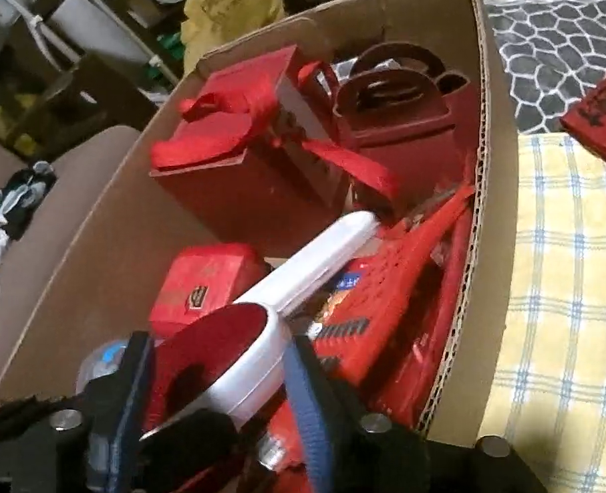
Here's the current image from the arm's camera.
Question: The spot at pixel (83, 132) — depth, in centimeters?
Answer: ~87.4 cm

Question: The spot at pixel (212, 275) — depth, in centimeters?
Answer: ~27.9 cm

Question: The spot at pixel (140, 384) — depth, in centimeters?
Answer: ~8.9 cm

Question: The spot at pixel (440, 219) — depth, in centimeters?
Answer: ~18.1 cm

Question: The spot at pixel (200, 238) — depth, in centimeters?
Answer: ~34.4 cm

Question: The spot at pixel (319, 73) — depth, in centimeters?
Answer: ~28.7 cm

